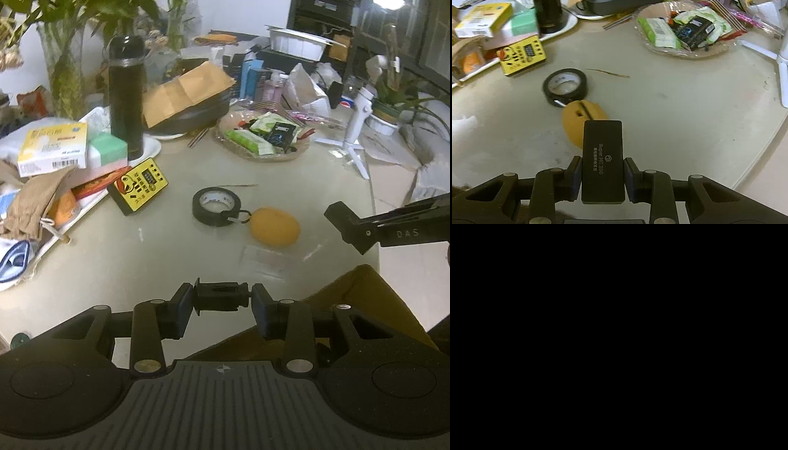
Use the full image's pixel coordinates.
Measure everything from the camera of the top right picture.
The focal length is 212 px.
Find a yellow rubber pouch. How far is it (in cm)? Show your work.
Pixel: (575, 123)
Opposite edges: (567, 135), (595, 103)
Size in pixels = sqrt((595 - 567)^2 + (135 - 103)^2) = 43 px
Physical size: about 5.3 cm
Distance = focal length * physical size / size in pixels = 212 * 5.3 / 43 = 26.1 cm
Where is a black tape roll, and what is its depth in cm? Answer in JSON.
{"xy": [565, 86], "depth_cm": 33.6}
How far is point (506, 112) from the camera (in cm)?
32.6
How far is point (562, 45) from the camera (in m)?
0.438
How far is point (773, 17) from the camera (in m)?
0.383
